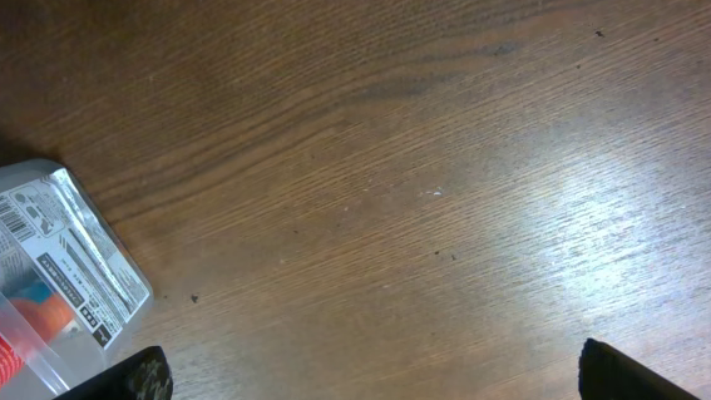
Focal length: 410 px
If the robot was trying to centre the container at x=38, y=236, did its aim overshoot to the left? No.
Which side of centre would the container at x=38, y=236 appear on in a copy of this photo wrongly mirrored left-to-right twice, left or right? Left.
